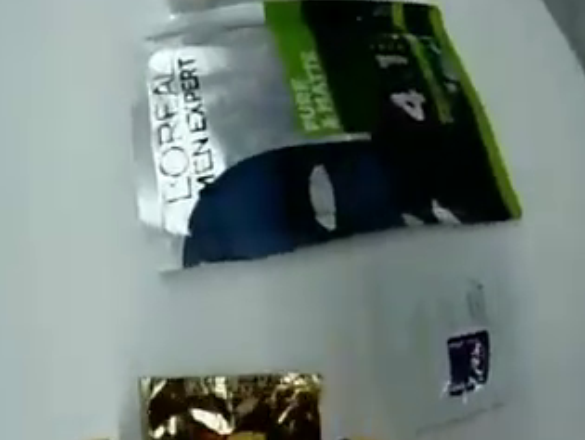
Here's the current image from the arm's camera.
| camera range to point (x=212, y=366) | 12 centimetres |
| distance between point (x=90, y=275) and point (x=212, y=366) | 6 centimetres |
| camera range to point (x=32, y=281) | 12 centimetres |
| more distant of point (x=117, y=4) / point (x=234, y=403) | Point (x=117, y=4) |
